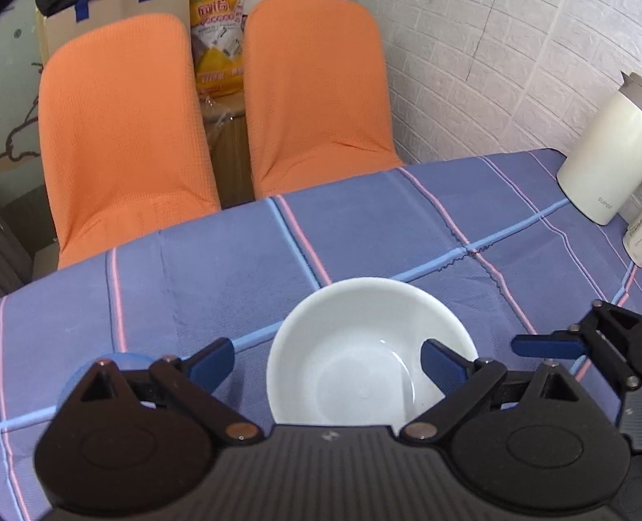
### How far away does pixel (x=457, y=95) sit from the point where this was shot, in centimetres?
64.5 centimetres

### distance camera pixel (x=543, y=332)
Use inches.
8.5 inches

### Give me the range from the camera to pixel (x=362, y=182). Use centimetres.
29.9 centimetres

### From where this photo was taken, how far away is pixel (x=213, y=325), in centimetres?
19.3 centimetres

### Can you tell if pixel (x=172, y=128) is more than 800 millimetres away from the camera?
no

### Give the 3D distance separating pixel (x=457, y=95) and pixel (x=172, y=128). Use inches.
26.3 inches

